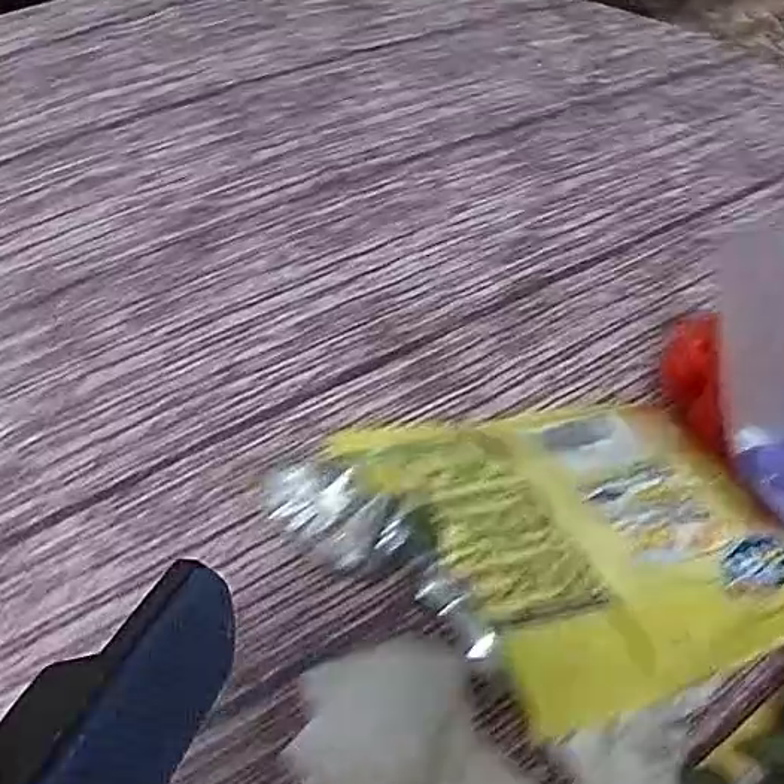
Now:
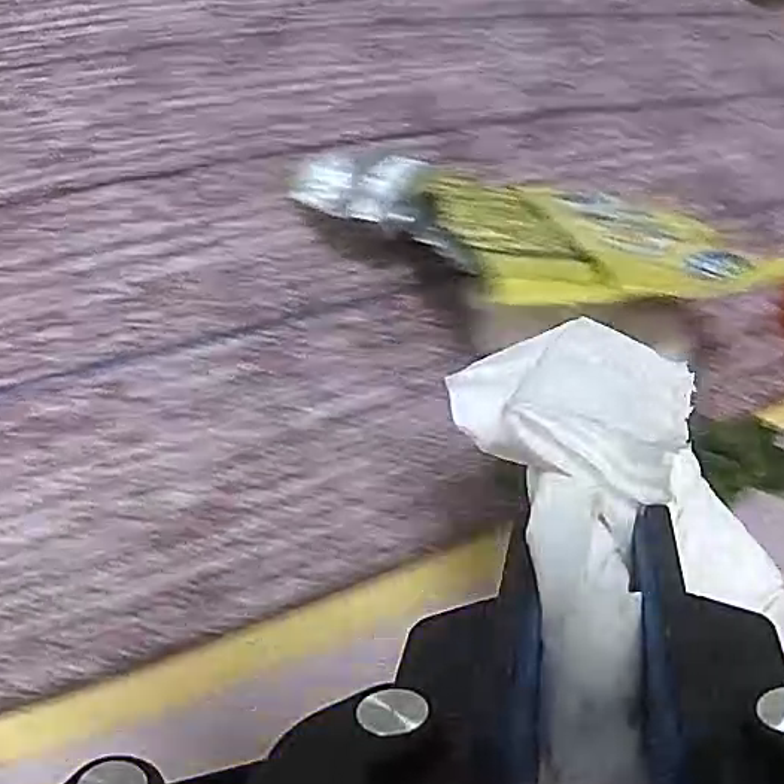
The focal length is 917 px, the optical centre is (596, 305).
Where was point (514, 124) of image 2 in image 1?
[489, 316]
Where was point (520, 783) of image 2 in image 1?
on the gripper
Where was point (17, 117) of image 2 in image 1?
out of view
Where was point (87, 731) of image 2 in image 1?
out of view
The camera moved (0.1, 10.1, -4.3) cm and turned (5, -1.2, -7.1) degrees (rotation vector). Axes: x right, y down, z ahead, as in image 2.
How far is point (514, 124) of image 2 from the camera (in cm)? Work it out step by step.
Match in image 1: (489, 316)
Lens distortion: small
Without the rotation = (489, 316) rotated by (-5, 1.2, 7.1) degrees = (502, 384)
Disparity in y = 384 - 124 = 260 px
Pixels from centre = 384 - 305 = 79 px
Depth = (focal length * move down - pixels from centre * move ahead) / disparity = (917 * 10.1 - 79 * (-4.3)) / 260 = (9261.7 - (-339.7)) / 260 = 9601.4 / 260 = 36.9 cm
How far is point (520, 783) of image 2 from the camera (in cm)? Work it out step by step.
Match in image 1: it moves with the camera, so can't triangulate
Depth ≈ 7.4 cm
